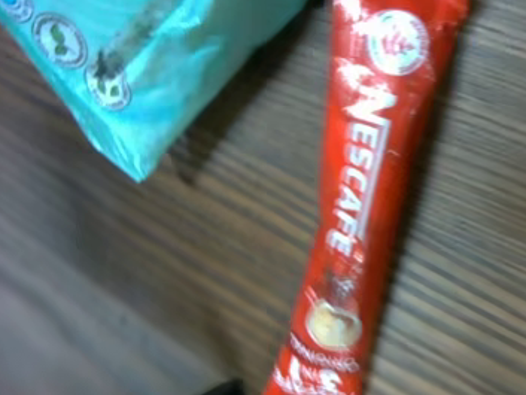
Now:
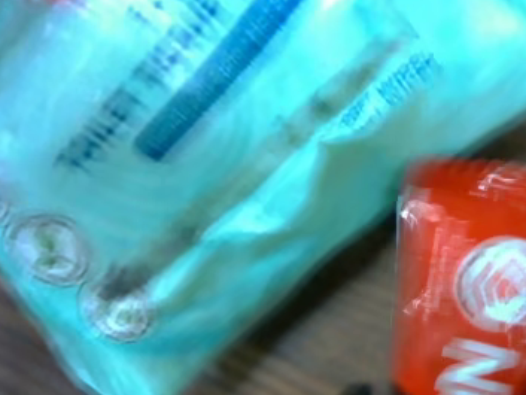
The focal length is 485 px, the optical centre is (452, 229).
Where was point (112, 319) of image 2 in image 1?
[106, 94]
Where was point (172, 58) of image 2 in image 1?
out of view
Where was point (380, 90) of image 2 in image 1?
out of view
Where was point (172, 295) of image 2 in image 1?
[140, 76]
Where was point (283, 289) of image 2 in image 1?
[215, 77]
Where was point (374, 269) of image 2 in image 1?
[284, 71]
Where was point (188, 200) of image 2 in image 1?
[141, 5]
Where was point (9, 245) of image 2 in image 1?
[36, 38]
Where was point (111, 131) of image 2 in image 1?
out of view
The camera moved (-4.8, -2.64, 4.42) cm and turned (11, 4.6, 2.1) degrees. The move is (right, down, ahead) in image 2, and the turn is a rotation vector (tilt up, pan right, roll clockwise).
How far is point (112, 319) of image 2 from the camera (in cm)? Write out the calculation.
In image 1: (106, 94)
Lens distortion: too large to triangulate
Depth ≈ 9.2 cm
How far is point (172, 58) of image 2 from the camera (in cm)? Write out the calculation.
In image 1: out of view, so can't triangulate
Depth ≈ 7.3 cm
